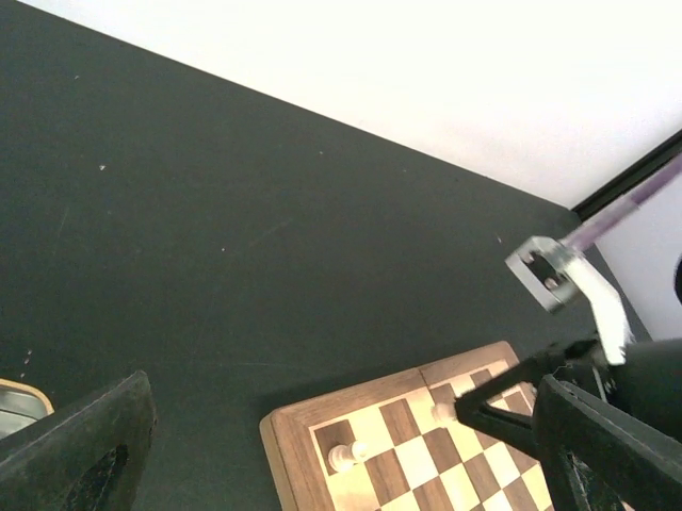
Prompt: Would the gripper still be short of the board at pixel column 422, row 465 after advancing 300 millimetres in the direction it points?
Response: No.

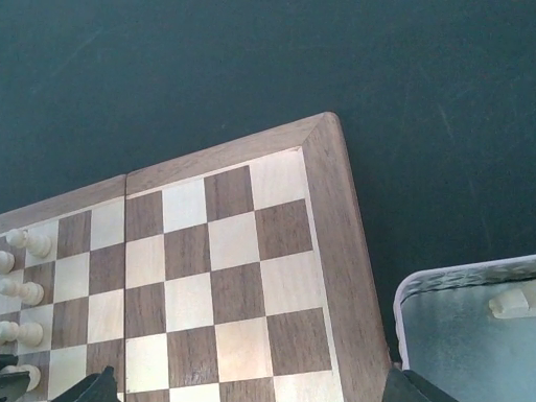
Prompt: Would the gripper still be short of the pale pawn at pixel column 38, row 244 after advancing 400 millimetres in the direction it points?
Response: No.

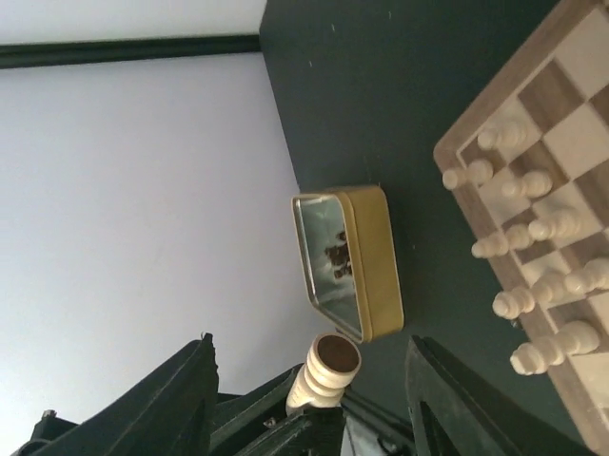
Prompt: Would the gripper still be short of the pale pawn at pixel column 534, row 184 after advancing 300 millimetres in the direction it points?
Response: No.

